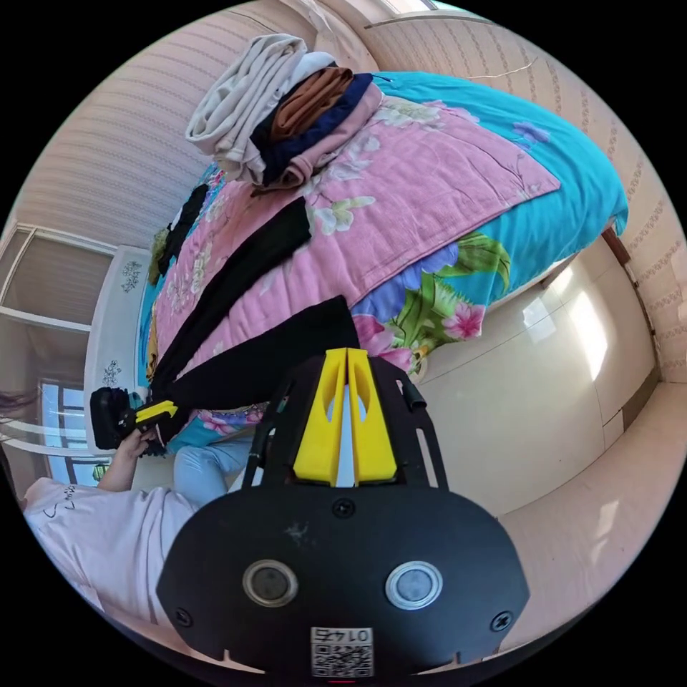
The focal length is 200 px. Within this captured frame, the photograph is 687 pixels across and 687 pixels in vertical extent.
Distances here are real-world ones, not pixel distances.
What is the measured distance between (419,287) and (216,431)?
666 millimetres

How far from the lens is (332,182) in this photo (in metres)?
0.297

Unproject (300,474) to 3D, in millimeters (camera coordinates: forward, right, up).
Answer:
(58, -14, -40)

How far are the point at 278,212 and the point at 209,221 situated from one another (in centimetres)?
52.2

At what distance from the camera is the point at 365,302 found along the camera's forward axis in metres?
0.262

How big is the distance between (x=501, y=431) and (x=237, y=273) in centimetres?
98.0

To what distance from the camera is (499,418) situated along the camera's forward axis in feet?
2.007

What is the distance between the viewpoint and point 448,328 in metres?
0.265

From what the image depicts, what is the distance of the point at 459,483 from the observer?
25.48 inches

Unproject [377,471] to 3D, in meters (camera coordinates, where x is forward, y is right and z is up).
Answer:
(0.059, 0.011, -0.039)

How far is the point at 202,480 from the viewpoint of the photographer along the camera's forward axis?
0.499 metres

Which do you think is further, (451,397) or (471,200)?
(451,397)

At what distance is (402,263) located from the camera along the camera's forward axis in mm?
228

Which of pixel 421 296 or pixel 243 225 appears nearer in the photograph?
pixel 421 296

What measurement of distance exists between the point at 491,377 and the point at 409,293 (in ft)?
2.118

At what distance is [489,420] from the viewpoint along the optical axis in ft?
2.064

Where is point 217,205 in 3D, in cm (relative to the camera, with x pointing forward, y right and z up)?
(57.6, -49.8, 57.1)

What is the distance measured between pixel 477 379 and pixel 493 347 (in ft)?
0.449

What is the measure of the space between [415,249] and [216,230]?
67.8 centimetres

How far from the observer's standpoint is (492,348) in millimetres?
644

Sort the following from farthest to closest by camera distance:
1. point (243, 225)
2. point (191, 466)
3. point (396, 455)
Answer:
point (191, 466) > point (243, 225) > point (396, 455)

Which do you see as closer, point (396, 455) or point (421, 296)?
point (396, 455)

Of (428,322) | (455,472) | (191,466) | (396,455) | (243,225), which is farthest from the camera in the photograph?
(455,472)
